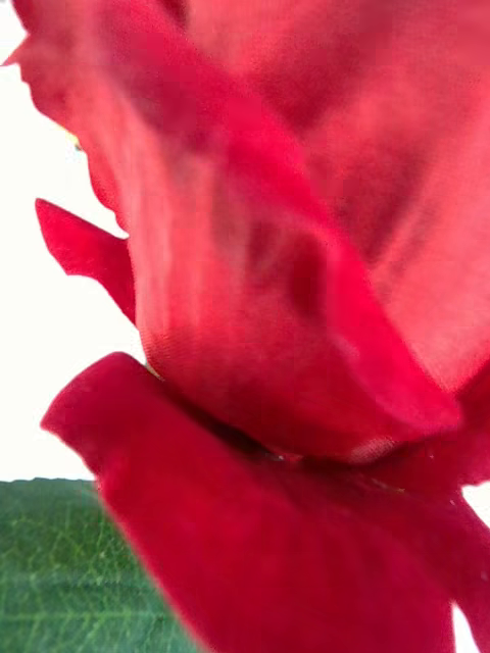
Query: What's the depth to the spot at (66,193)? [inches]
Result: approx. 7.6 inches
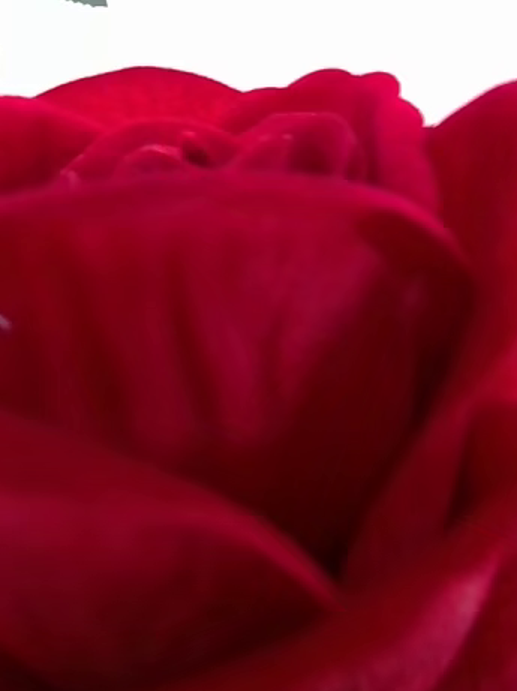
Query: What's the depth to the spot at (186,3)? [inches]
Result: approx. 9.3 inches
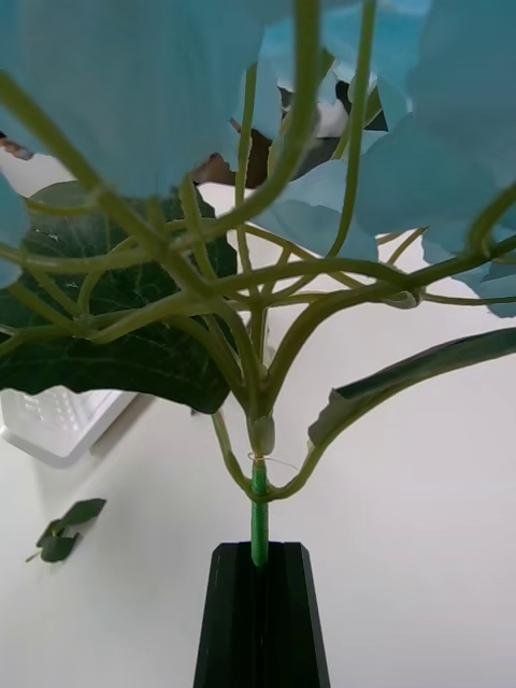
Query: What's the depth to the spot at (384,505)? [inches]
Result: approx. 13.2 inches
